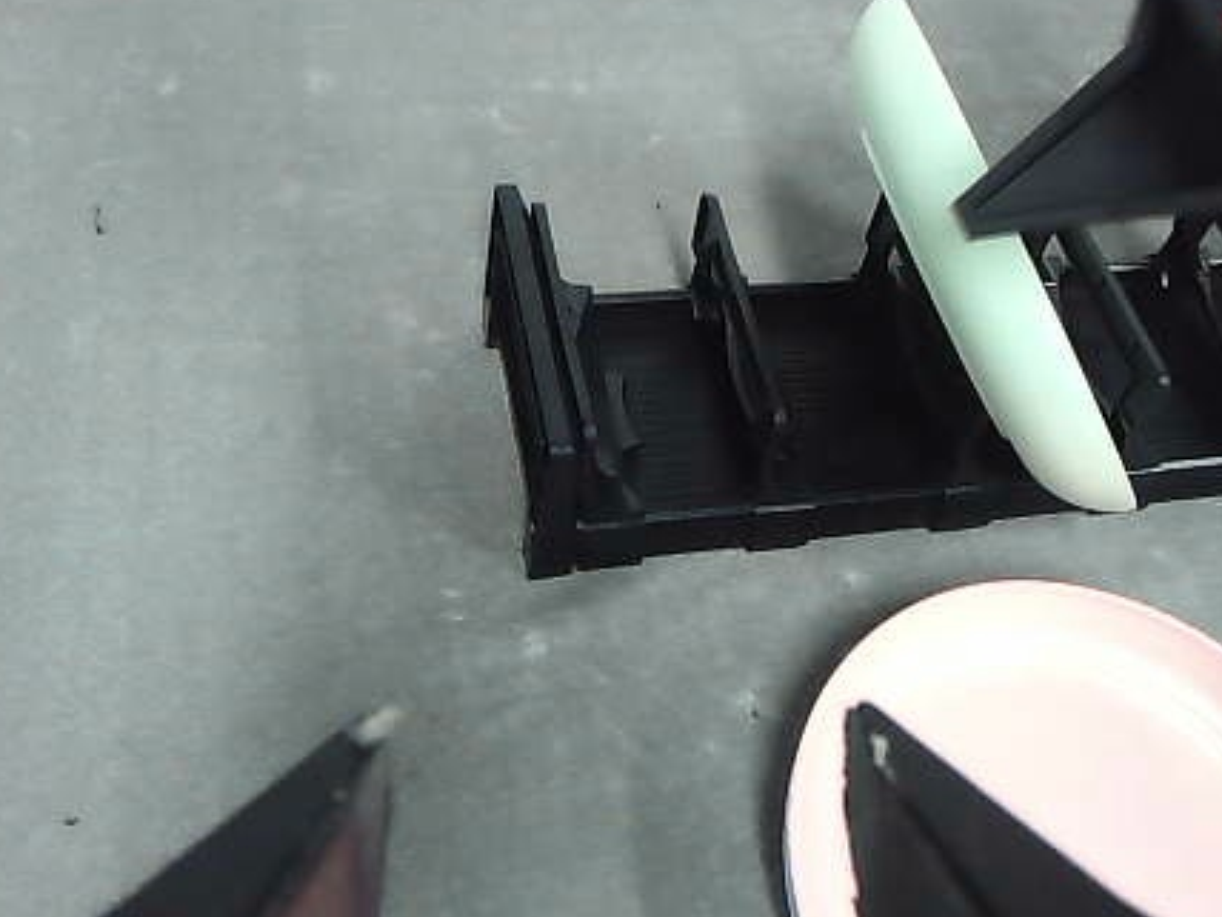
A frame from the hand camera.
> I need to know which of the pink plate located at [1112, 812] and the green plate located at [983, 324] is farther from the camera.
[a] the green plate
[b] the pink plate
b
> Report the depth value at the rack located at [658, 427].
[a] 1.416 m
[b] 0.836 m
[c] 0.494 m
c
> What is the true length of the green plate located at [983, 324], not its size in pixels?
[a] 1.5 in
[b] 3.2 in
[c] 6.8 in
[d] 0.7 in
c
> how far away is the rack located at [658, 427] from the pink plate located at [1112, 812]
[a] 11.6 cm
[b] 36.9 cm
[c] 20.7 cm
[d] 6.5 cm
c
